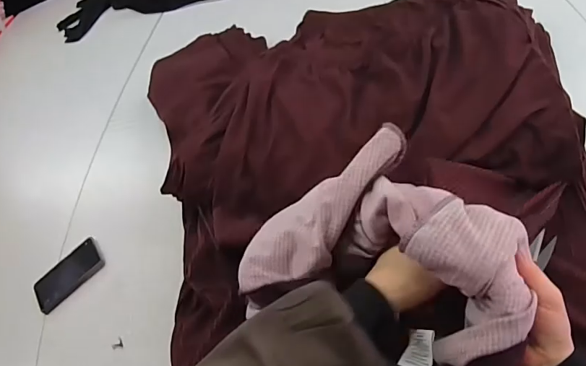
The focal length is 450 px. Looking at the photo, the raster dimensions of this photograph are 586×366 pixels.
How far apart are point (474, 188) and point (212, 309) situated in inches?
12.70

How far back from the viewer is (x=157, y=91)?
0.914 metres

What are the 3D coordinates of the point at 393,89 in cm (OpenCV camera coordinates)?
(14.4, -13.8, 62.9)

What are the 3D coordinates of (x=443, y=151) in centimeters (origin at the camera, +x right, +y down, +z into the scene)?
(18.9, -4.0, 53.8)

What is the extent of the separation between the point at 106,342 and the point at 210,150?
35.0 cm

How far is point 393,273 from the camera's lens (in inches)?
15.20

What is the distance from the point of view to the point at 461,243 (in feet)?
1.032

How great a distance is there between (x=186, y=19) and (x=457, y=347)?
1282 mm

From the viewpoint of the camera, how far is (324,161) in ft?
1.897

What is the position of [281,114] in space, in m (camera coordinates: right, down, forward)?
(-0.017, -0.096, 0.622)

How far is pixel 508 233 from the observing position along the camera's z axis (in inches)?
12.66

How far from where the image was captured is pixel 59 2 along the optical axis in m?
1.978

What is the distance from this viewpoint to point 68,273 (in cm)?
72.7

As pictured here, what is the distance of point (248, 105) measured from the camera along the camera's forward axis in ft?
2.102

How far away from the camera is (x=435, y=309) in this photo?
443 mm
